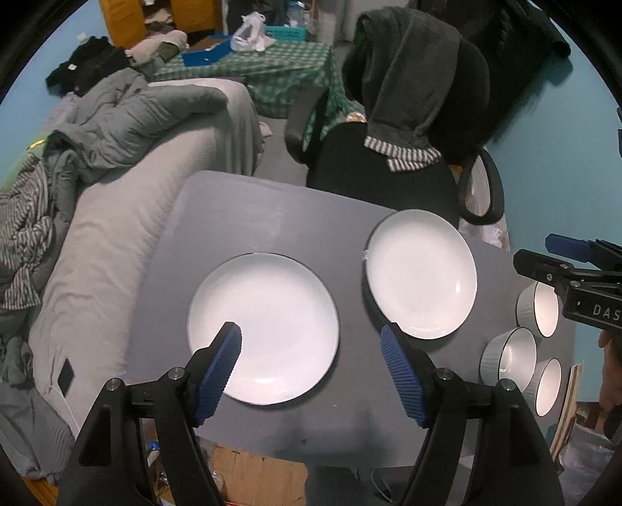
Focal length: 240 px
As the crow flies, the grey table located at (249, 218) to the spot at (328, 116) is 1.13 meters.
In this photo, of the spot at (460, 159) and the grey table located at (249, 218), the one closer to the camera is the grey table located at (249, 218).
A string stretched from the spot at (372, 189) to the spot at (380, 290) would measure 0.39 meters.
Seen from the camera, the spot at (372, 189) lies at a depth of 0.58 meters.
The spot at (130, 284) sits 0.49 meters from the camera.
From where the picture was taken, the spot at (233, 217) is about 0.30 meters away.
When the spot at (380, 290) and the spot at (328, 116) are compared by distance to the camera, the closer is the spot at (380, 290).
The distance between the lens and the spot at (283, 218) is 0.31 meters.
